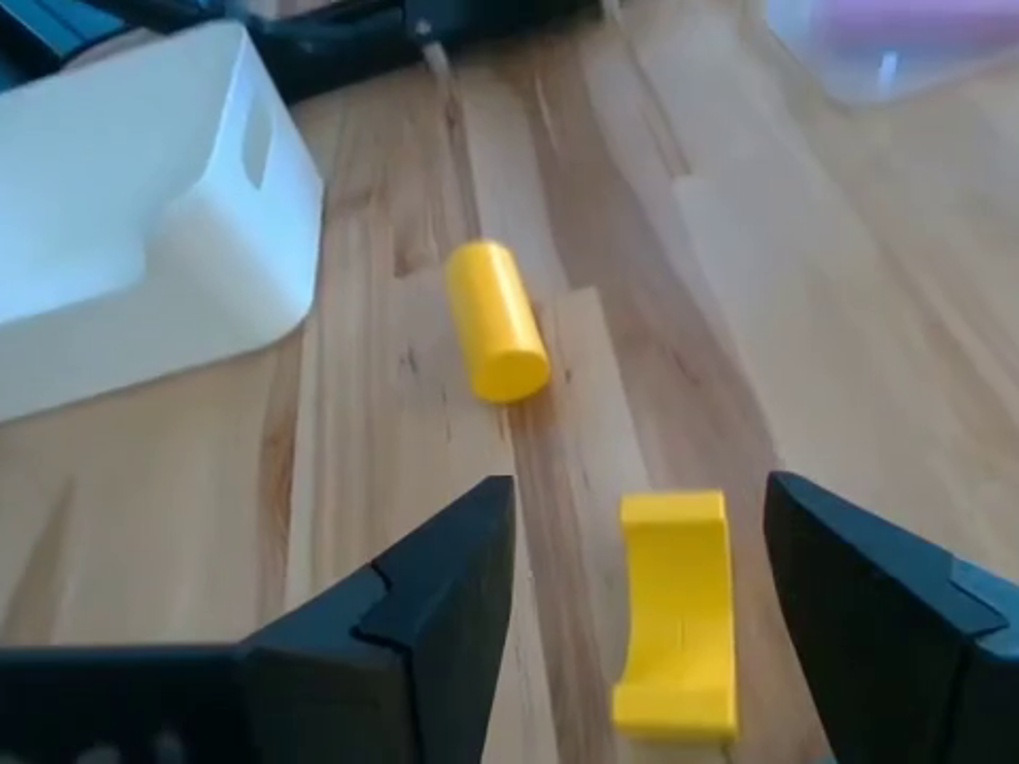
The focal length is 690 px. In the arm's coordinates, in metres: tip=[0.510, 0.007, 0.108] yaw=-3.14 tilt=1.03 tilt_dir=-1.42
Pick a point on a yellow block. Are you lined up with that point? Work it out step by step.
Yellow block: at (676, 701)
Going straight down, the gripper lands at: (704, 659)
Offset right in the image ~ -0.007 m
Offset up in the image ~ -0.011 m
Image right, in the arm's axes = (cos(yaw), sin(yaw)) = (cos(-3.14), sin(-3.14)) = (-1.000, -0.002)
Image up, in the arm's axes = (-sin(yaw), cos(yaw)) = (0.002, -1.000)
Move = offset right * image right + offset up * image up = -0.007 * (-1.000, -0.002) + (-0.011) * (0.002, -1.000) = (0.007, 0.011) m
Goal = tip + move = (0.510, 0.007) + (0.007, 0.011) = (0.517, 0.018) m
Distance to move = sqrt(0.007**2 + 0.011**2) = 0.013 m
Lined up (within 0.02 m)? 0.013 < 0.02, so yes
